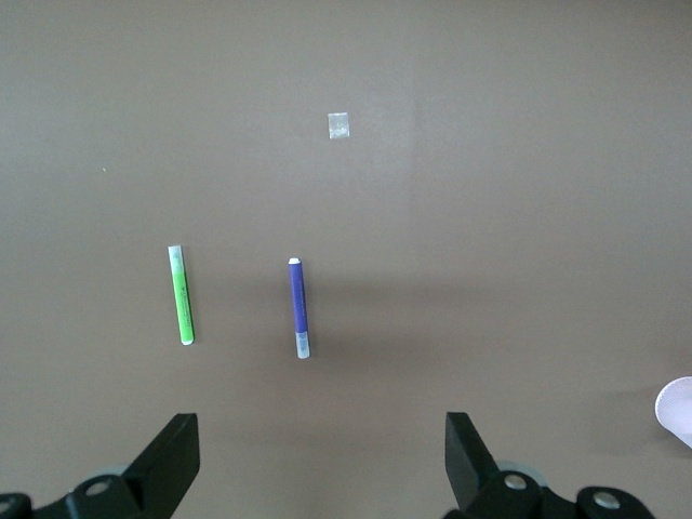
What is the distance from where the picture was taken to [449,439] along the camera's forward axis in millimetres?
144

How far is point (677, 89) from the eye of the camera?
0.490m

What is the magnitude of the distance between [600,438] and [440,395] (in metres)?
0.227

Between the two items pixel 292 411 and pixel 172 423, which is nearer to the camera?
pixel 172 423

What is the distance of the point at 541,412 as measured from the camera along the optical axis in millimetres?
562

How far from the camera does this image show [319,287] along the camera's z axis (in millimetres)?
545

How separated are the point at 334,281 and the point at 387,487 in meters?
0.304

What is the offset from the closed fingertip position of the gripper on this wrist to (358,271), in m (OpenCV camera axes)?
(0.022, -0.052, 0.376)

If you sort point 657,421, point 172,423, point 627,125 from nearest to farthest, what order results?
point 172,423 → point 627,125 → point 657,421

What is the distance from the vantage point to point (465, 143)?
1.672ft

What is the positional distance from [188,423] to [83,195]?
508 millimetres

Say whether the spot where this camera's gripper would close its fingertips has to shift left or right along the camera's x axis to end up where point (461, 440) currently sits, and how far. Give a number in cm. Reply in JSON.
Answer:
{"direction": "right", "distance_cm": 4.5}

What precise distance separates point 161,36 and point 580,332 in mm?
642

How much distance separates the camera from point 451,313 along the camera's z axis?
0.544 m

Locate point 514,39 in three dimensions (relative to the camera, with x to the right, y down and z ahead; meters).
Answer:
(0.194, -0.264, 0.488)

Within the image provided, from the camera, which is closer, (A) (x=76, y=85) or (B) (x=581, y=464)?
(A) (x=76, y=85)

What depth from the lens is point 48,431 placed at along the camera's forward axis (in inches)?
23.28

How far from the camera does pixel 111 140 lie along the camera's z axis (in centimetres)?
52.3

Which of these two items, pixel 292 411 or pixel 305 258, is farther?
pixel 292 411

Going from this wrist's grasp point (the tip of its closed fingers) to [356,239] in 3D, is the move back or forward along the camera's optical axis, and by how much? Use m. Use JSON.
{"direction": "forward", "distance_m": 0.369}

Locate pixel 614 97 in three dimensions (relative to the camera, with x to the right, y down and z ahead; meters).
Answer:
(0.316, -0.198, 0.495)

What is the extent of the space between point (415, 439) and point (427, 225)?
0.294 m

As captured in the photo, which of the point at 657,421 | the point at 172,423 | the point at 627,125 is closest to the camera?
the point at 172,423

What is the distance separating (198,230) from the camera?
539mm

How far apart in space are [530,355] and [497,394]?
0.223 feet

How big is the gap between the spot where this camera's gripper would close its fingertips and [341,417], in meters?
0.435

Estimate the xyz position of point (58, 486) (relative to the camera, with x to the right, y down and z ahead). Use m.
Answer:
(-0.422, 0.322, 0.604)
